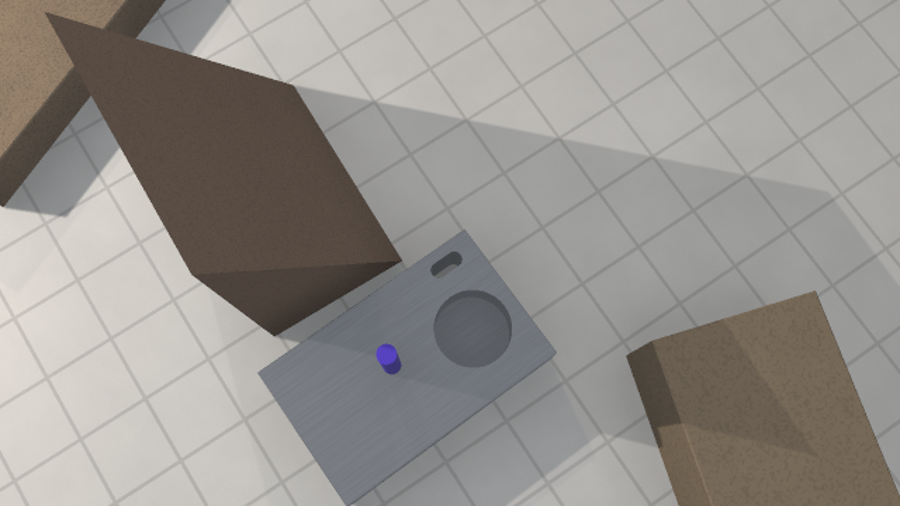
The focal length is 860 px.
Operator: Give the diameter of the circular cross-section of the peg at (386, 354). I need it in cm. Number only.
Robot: 0.9
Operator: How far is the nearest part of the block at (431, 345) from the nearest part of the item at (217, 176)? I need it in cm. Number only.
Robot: 1.1
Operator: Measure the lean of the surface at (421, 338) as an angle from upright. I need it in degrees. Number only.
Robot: 90
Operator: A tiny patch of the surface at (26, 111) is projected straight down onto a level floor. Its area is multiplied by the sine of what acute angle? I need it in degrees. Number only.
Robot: 89
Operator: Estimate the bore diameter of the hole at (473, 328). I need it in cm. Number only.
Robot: 4.0
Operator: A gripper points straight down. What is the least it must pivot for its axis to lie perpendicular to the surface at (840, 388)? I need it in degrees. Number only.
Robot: 0
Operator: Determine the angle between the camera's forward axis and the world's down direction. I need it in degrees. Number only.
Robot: 14
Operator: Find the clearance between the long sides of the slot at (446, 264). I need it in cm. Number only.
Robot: 0.8
